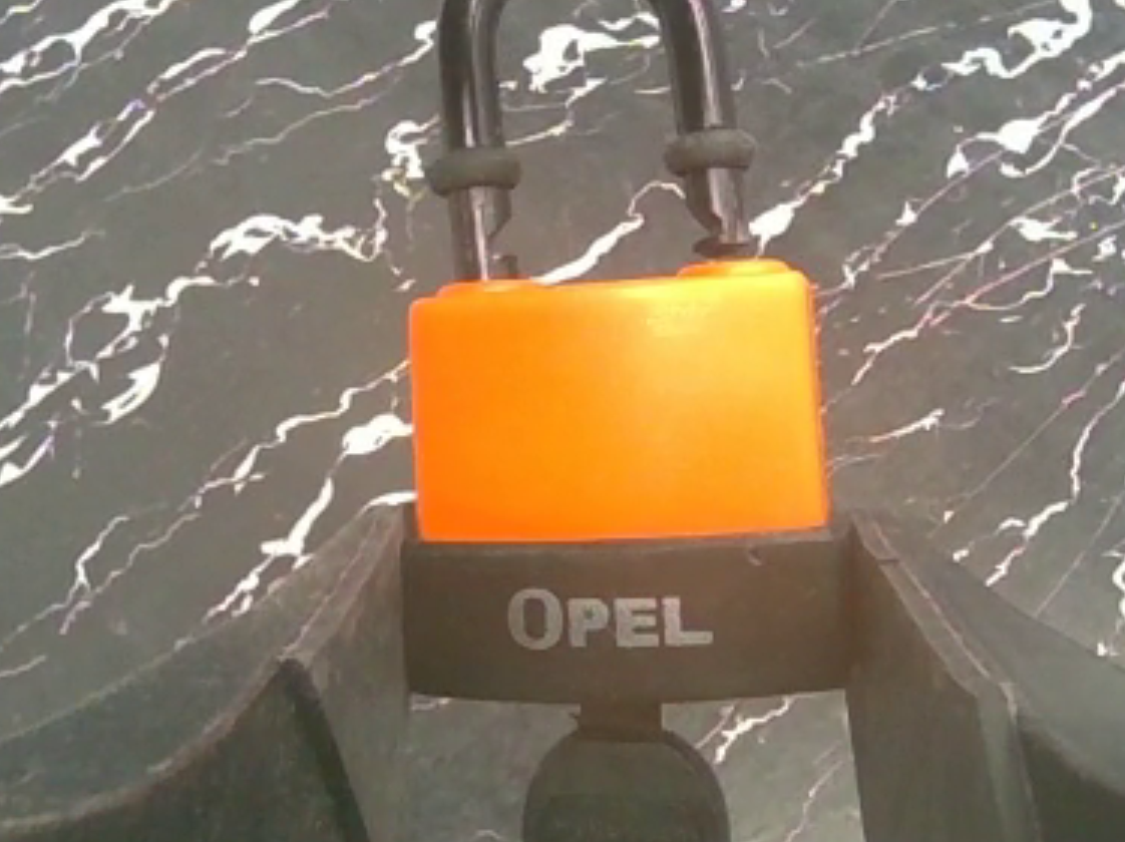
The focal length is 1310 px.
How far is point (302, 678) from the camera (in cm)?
9.6
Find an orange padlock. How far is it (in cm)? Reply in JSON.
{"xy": [612, 395], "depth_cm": 12.9}
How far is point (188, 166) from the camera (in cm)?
51.4
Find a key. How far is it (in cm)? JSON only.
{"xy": [621, 819], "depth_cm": 13.2}
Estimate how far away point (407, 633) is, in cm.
13.2
